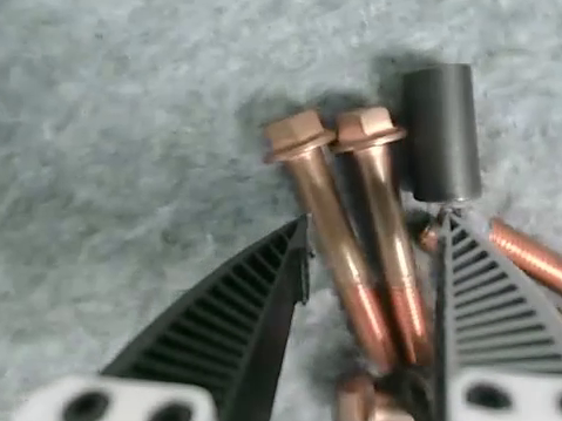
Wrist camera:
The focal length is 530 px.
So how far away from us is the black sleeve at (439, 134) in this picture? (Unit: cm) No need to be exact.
Seen from the camera, the black sleeve at (439, 134) lies at a depth of 13cm.
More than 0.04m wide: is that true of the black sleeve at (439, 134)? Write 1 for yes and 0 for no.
0
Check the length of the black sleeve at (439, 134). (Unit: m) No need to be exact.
From one end to the other, the black sleeve at (439, 134) is roughly 0.03m.
